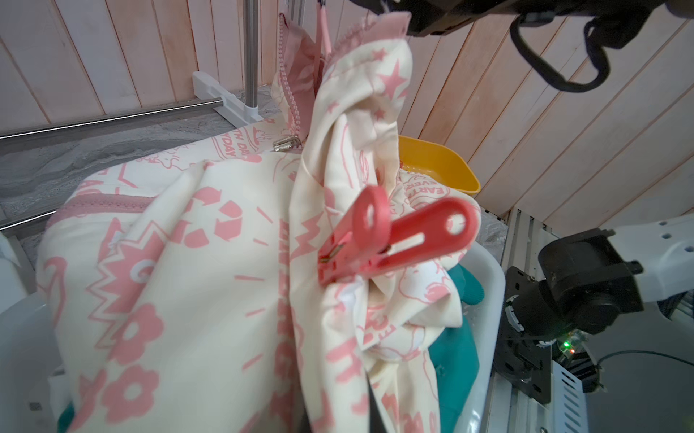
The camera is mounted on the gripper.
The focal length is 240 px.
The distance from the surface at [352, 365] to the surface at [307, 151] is 3.2 inches.
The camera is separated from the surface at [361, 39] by 4.4 inches.
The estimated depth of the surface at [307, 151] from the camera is 4.4 inches.
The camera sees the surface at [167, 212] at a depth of 4.4 inches.
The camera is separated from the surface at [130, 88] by 18.7 inches.
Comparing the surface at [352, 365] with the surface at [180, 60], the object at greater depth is the surface at [180, 60].
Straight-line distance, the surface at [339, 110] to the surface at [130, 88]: 23.2 inches.
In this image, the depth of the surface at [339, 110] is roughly 4.2 inches.
